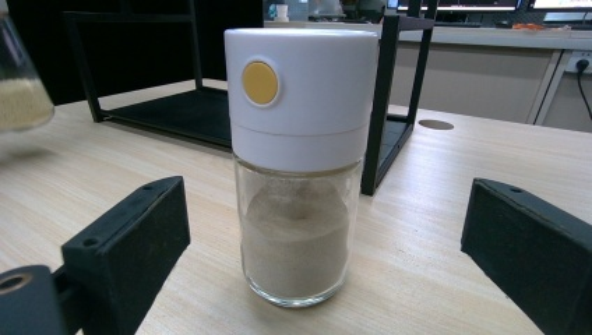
Confirm or deny: the seasoning shaker located at x=300, y=161 is wider than 3 inches. (yes/no)
No.
Estimate depth: the seasoning shaker located at x=300, y=161.
About 4.3 inches.
